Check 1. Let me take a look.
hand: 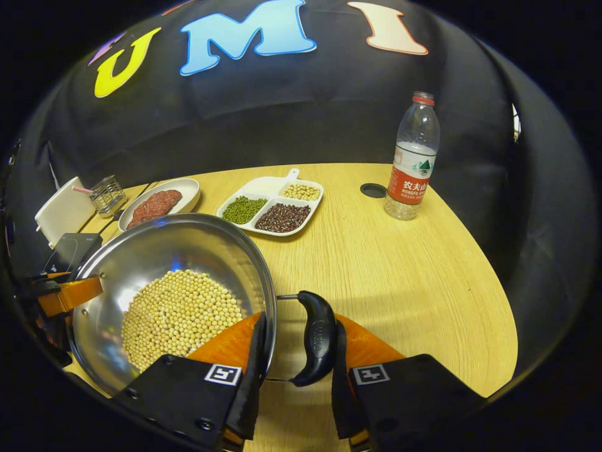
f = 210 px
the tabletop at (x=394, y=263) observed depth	0.234 metres
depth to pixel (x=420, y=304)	0.180 metres
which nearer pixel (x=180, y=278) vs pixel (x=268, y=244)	pixel (x=180, y=278)
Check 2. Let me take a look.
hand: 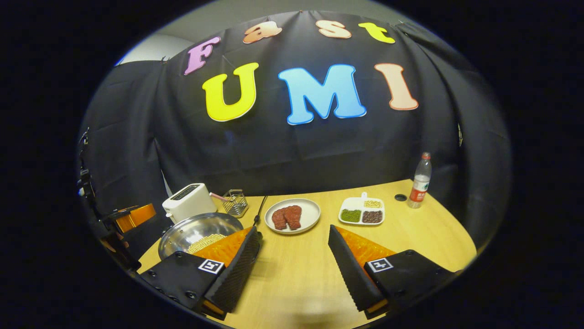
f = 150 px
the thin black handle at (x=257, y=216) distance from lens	0.515 metres
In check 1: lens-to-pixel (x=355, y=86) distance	0.367 metres
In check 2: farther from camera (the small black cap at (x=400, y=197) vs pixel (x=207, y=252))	the small black cap at (x=400, y=197)
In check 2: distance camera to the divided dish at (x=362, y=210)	0.459 metres
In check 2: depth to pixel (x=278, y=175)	0.721 metres
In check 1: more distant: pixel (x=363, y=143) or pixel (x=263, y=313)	pixel (x=363, y=143)
